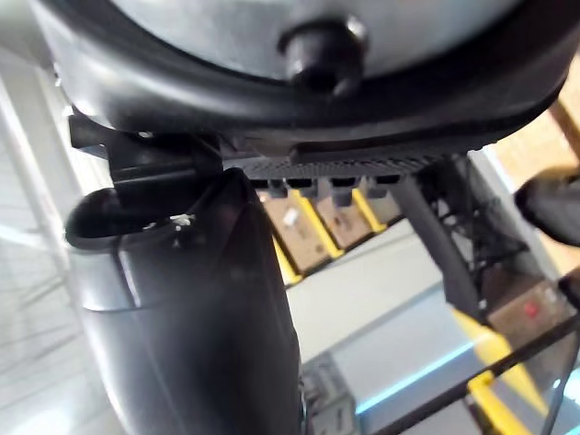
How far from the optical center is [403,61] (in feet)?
0.15

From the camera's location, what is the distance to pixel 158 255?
0.05 metres

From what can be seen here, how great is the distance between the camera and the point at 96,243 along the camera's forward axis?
52mm

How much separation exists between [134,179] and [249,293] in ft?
0.12

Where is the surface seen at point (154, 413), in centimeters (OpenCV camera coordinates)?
(-2.9, 4.2, 5.9)

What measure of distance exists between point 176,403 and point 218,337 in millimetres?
16

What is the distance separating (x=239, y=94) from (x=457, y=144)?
0.05 meters

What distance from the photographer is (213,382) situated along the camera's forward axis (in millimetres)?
61

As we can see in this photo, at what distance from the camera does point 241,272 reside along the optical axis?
0.204ft

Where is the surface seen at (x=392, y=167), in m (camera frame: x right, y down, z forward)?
(0.030, -0.015, 0.082)

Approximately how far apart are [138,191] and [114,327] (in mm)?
29

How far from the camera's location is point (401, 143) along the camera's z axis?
0.06 m

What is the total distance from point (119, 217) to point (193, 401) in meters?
0.04

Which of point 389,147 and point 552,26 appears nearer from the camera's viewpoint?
point 552,26

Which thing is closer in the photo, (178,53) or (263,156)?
(178,53)

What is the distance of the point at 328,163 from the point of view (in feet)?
0.24

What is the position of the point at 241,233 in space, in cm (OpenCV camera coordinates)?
(-1.1, 0.4, 6.4)

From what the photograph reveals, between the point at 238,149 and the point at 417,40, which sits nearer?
the point at 417,40

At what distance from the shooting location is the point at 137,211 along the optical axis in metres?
0.06

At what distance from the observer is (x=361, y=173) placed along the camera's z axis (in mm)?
86
